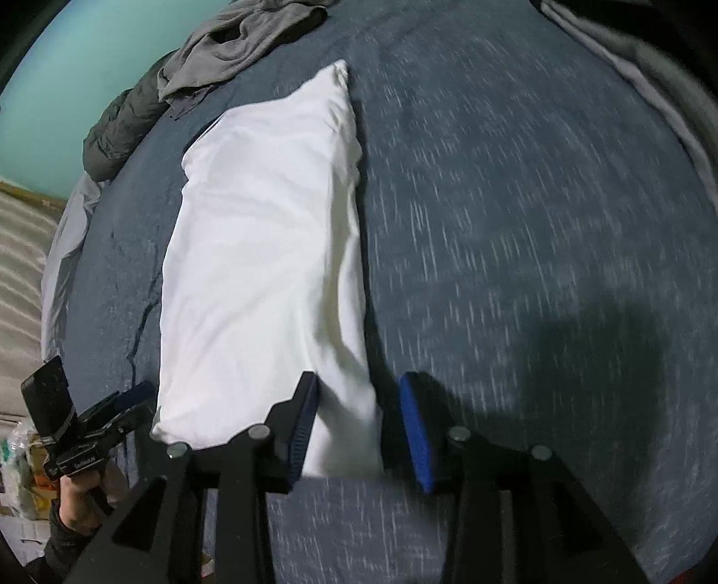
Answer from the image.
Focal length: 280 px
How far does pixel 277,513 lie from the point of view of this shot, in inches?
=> I'd say 5.7 inches.
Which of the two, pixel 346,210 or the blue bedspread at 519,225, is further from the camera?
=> Pixel 346,210 is deeper.
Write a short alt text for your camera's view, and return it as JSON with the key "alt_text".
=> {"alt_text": "A folded white cloth lying on a dark blue-grey bed cover, seen between two black gripper fingers, with a hand holding another device at the lower left."}
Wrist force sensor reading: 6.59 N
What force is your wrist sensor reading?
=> 6.59 N
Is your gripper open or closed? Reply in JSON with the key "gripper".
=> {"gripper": "open"}
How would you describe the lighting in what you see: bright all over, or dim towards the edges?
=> Dim towards the edges
